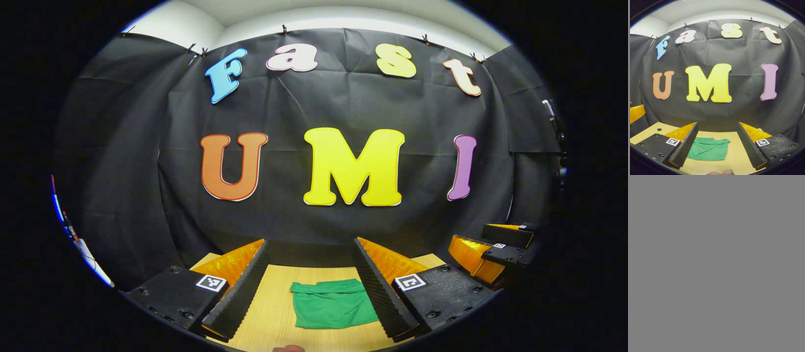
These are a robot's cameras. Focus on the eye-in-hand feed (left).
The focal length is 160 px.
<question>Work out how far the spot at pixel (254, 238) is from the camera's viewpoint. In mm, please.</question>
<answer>488 millimetres</answer>
